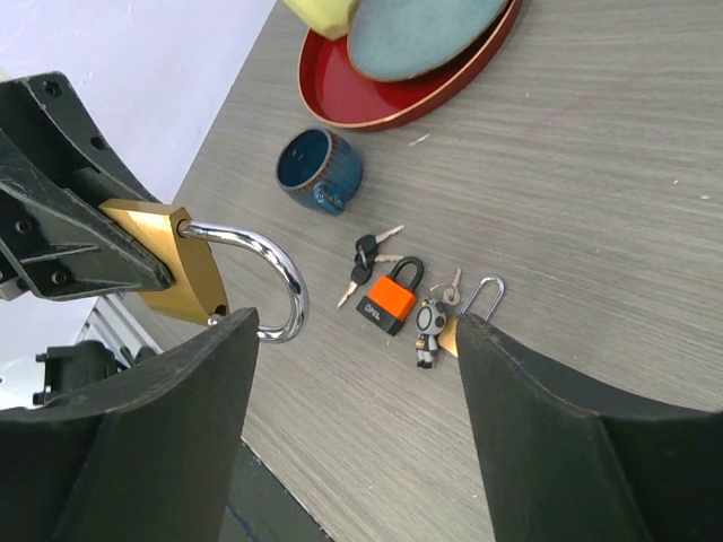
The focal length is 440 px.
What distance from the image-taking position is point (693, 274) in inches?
11.47

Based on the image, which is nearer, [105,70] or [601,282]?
[601,282]

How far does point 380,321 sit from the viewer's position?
394 millimetres

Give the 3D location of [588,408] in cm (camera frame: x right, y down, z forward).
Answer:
(3.5, 2.2, 6.8)

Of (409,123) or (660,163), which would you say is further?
(409,123)

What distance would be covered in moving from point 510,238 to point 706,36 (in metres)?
0.21

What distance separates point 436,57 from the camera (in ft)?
1.50

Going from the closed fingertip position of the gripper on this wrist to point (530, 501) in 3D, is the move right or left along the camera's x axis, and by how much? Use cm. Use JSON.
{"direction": "right", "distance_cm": 3.5}

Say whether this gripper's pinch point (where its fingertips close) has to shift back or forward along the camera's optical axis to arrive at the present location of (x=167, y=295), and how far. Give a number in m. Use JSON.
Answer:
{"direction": "forward", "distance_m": 0.062}

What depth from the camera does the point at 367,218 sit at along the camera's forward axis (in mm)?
471

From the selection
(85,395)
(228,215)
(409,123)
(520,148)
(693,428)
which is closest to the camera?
(693,428)

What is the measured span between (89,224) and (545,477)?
20.4cm

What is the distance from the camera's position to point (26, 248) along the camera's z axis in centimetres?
21.4

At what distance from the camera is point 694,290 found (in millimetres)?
288

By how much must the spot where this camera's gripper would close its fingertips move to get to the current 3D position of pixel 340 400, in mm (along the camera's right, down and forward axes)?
(-19, 106, 271)

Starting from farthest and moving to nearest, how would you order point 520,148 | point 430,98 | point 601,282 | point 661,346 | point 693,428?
point 430,98 > point 520,148 > point 601,282 > point 661,346 > point 693,428

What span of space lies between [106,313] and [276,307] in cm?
40.5

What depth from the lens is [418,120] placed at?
0.47 metres

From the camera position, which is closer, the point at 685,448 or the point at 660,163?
the point at 685,448

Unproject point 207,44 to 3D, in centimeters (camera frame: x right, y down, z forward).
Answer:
(-26.6, -38.5, 74.7)

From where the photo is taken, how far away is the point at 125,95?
2.262 feet

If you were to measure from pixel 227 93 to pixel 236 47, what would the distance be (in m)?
0.08

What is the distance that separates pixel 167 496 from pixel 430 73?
479 mm

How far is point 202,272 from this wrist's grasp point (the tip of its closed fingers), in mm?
92

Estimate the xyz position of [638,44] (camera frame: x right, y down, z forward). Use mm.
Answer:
(227, -186, 360)

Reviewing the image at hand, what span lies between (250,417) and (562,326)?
1.093 ft

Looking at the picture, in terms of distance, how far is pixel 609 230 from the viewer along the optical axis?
12.97 inches
